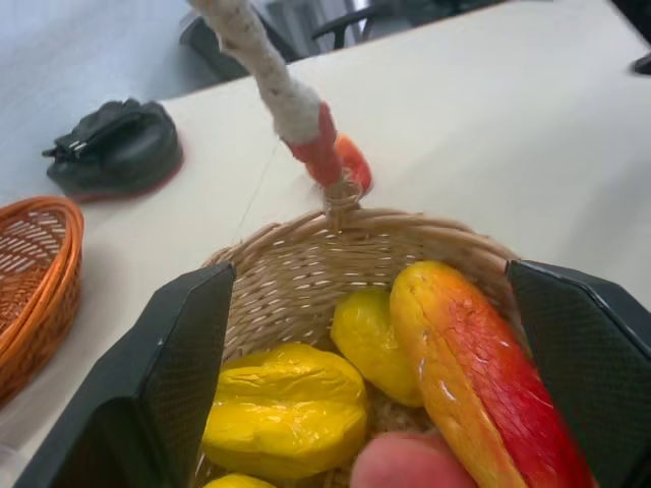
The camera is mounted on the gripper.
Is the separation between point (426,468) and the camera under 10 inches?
yes
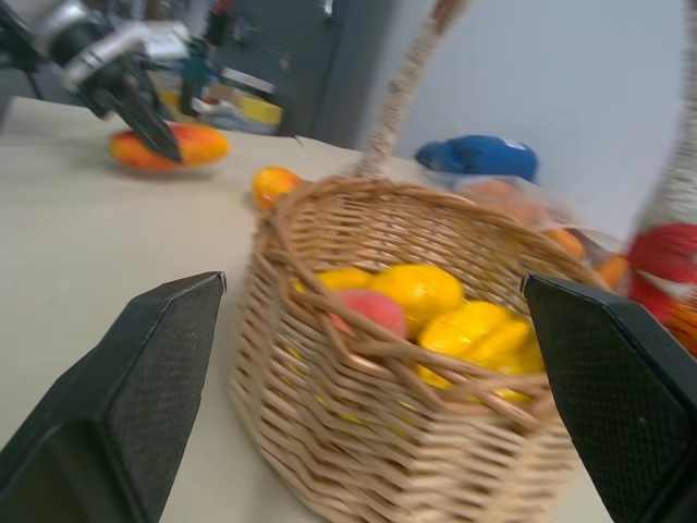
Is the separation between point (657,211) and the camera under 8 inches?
yes
